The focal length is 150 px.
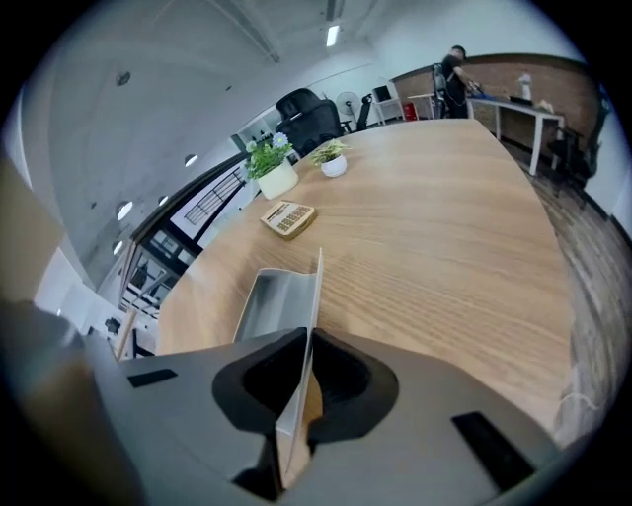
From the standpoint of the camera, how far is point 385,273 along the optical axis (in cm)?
13.4

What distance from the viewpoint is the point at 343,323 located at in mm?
124

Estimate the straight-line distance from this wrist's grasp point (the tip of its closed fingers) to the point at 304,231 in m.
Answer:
0.16

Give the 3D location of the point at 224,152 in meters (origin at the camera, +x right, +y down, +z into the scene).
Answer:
(-3.340, -3.810, 4.466)

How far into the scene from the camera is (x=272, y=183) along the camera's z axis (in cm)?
41.1

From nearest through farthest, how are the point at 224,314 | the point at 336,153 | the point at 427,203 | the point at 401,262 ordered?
the point at 401,262 < the point at 427,203 < the point at 224,314 < the point at 336,153

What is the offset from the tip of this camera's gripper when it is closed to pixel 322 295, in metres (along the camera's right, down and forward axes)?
(0.016, -0.009, 0.045)

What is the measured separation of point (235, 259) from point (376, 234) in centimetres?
28.6

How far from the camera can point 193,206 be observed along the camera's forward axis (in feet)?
17.56

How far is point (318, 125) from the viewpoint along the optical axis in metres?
0.86

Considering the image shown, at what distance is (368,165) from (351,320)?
1.099 feet

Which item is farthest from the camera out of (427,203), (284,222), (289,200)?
(289,200)

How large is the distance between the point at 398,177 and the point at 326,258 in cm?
19.8

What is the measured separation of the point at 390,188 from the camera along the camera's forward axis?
0.704ft

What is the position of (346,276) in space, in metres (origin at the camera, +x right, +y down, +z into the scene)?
(0.034, 0.023, 0.153)

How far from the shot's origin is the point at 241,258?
0.964 ft

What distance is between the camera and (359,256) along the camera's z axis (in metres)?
0.16

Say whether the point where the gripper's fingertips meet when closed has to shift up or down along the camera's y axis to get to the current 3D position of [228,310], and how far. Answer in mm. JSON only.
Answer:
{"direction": "down", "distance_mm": 36}

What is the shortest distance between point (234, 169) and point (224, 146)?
3.124ft

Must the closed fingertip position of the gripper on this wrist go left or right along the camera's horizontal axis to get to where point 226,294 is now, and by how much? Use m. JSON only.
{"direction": "left", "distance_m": 0.148}

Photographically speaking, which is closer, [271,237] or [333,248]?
[333,248]

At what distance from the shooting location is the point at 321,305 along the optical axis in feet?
0.47

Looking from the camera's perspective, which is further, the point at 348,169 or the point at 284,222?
the point at 348,169

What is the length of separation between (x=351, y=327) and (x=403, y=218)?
13.9cm

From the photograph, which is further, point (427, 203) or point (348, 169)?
point (348, 169)

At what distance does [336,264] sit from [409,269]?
0.08 metres

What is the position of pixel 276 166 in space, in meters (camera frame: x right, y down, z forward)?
(-0.106, -0.254, 0.389)
